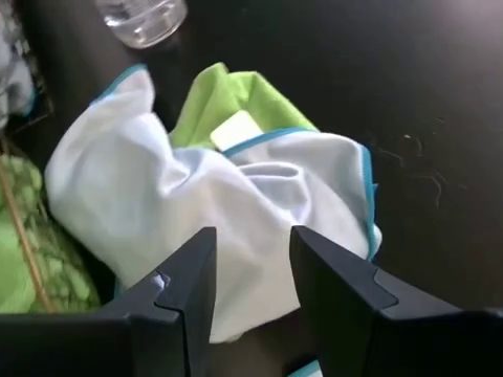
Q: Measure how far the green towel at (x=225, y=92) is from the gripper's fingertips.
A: 18.2 centimetres
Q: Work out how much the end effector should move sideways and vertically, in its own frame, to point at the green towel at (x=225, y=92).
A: 1.4 centimetres to the left / 3.2 centimetres up
